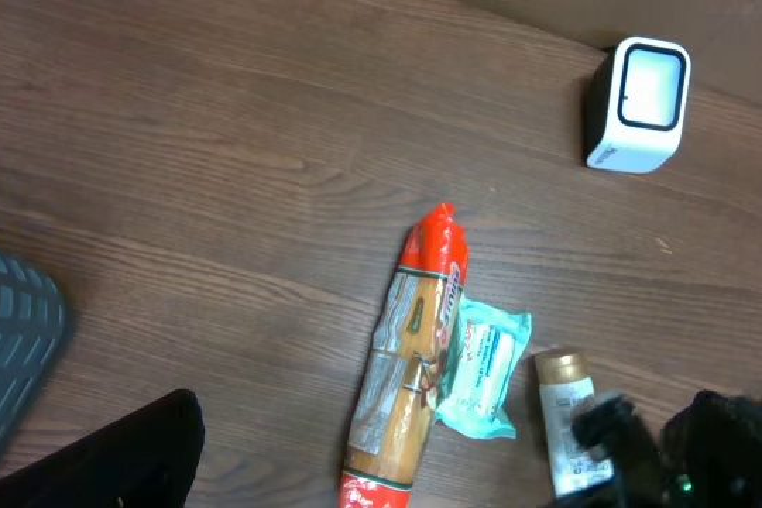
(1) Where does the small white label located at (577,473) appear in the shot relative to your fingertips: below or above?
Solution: In the shot, the small white label located at (577,473) is below the fingertips.
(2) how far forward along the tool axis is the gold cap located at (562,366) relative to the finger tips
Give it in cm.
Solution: The gold cap located at (562,366) is 27.5 centimeters ahead.
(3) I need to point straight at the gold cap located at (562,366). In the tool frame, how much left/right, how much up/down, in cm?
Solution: The in-plane displacement from the gripper axis to the gold cap located at (562,366) amounts to 11.9 centimeters to the right and 21.5 centimeters down.
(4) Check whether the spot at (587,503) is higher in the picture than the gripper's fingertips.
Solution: No.
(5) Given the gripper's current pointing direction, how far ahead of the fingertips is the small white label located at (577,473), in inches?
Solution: Close to 8.4 inches.
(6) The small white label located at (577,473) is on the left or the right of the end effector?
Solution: Should be right.
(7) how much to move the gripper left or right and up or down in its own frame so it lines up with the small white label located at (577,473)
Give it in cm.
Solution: In the gripper's frame, pointing the fingers straight at the small white label located at (577,473) calls for a shift of 12.8 centimeters to the right and 28.8 centimeters down.
